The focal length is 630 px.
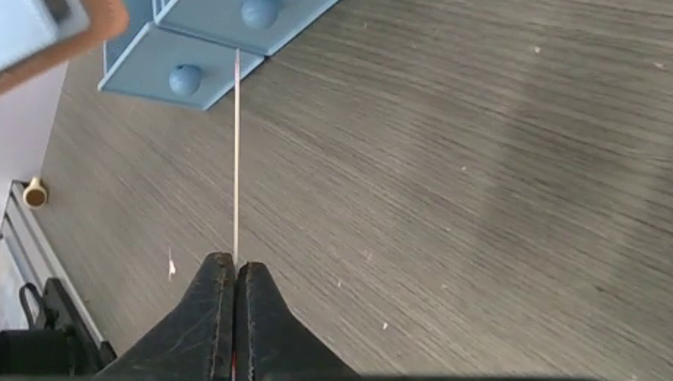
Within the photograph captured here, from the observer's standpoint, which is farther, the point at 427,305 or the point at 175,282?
the point at 175,282

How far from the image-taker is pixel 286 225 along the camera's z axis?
346mm

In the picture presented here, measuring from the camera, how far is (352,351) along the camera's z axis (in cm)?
30.1

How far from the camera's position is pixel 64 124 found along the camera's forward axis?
621mm

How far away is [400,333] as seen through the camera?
0.281 m

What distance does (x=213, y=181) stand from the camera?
406 millimetres

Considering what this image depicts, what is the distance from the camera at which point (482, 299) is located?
25.6cm

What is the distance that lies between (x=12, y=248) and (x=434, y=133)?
1.986 feet

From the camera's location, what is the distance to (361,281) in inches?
11.90

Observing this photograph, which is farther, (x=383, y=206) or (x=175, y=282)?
(x=175, y=282)

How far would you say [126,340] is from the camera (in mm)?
469

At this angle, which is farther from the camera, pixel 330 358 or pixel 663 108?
pixel 663 108

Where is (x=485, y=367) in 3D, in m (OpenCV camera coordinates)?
(0.056, 0.068, 0.251)

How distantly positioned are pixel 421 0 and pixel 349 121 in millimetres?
66

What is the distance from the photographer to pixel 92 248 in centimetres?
53.6

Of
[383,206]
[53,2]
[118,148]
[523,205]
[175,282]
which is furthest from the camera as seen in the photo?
[118,148]

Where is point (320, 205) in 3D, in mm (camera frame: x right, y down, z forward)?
(-9, 8, 329)

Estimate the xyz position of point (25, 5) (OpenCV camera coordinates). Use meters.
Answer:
(-0.092, -0.055, 0.176)

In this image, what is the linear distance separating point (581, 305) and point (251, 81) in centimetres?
23.5

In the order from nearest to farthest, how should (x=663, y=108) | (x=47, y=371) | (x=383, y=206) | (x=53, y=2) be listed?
(x=53, y=2), (x=663, y=108), (x=383, y=206), (x=47, y=371)

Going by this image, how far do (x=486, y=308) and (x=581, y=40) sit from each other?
10.5 centimetres

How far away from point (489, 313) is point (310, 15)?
0.183 metres

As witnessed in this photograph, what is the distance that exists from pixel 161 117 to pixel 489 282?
11.88 inches
